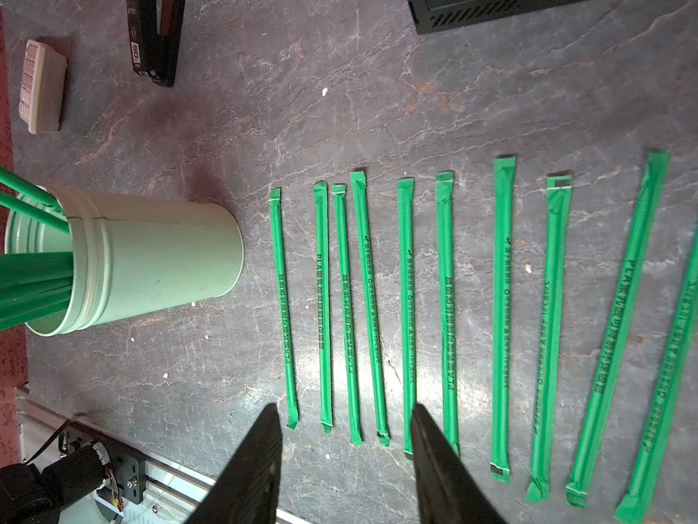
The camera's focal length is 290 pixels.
If I push the black stapler from its right side, will it move toward the centre or away from the centre of the photo?
away from the centre
Suppose the picture is rotated 360 degrees. Which side of the gripper would the black stapler then be on, right or left?
left
If each object's y is its pixel distance from the top edge of the image, which is farther from zero, the black stapler or the straw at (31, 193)?
the straw
If paint floods the photo upward from the bottom, does the black stapler stay clear of it longer than the straw?
yes
Using a heat-style depth colormap where near is light and far is dark, would the straw or the black stapler be the lighter patch? Answer the straw or the black stapler.
the straw
Which gripper side, right or left, should face away from the straw for a sideways push, as the camera sees it?
right
